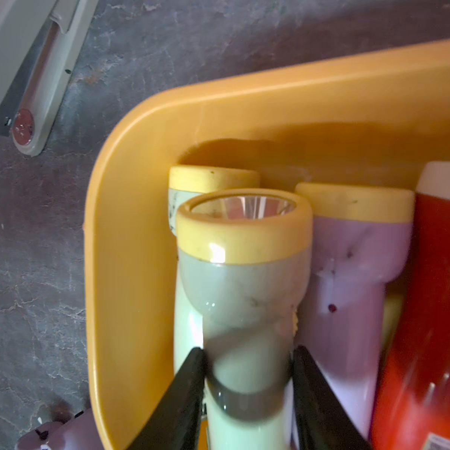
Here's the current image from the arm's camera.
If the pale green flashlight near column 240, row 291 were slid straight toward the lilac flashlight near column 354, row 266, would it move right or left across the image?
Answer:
right
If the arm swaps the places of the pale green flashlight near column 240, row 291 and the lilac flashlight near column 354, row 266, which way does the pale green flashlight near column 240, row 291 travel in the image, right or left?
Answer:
right
